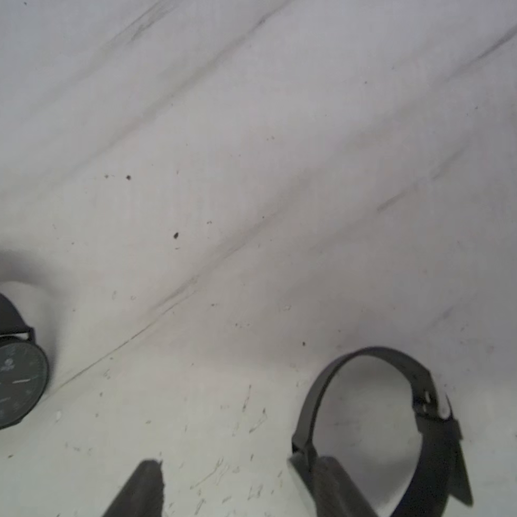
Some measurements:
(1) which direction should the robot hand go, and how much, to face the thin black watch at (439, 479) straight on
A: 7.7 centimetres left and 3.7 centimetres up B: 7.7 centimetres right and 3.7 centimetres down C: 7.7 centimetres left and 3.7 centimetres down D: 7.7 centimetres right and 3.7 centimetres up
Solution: B: 7.7 centimetres right and 3.7 centimetres down
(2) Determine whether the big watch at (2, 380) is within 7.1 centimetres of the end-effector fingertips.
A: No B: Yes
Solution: A: No
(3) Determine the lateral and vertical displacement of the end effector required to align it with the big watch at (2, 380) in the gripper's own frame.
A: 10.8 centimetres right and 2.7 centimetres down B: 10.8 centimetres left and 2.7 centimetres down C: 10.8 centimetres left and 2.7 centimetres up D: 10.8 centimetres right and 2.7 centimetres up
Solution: B: 10.8 centimetres left and 2.7 centimetres down
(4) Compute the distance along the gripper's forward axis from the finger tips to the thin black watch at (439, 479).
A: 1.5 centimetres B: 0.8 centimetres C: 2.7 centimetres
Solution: C: 2.7 centimetres
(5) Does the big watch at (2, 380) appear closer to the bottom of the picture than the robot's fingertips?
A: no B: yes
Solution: A: no
